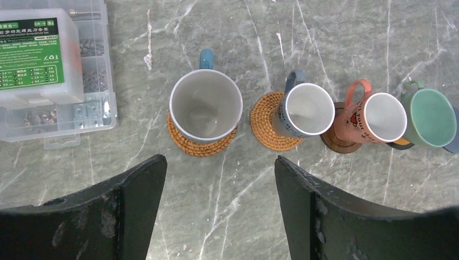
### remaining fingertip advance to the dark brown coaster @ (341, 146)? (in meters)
About 0.151 meters.

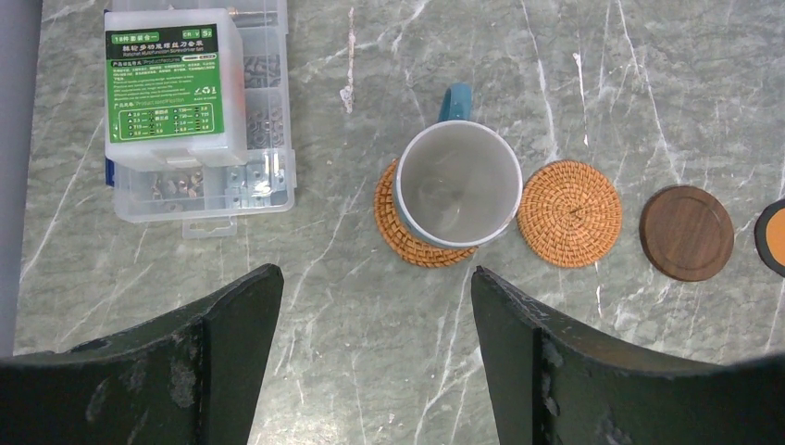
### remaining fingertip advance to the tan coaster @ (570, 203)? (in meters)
About 0.168 meters.

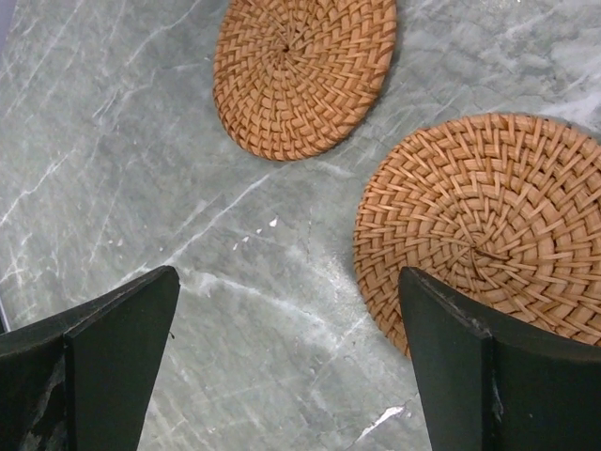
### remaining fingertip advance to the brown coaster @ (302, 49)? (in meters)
About 0.103 meters.

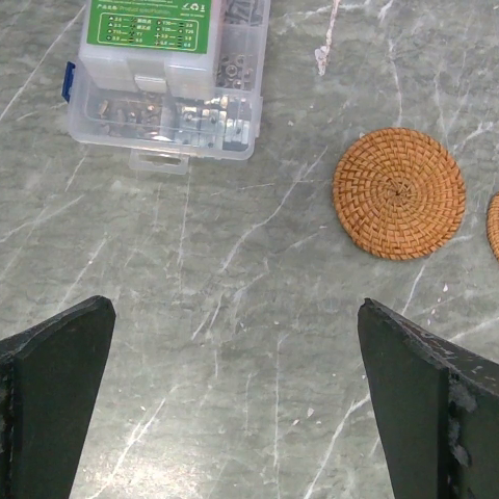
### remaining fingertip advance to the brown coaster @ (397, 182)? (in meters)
About 0.190 meters.

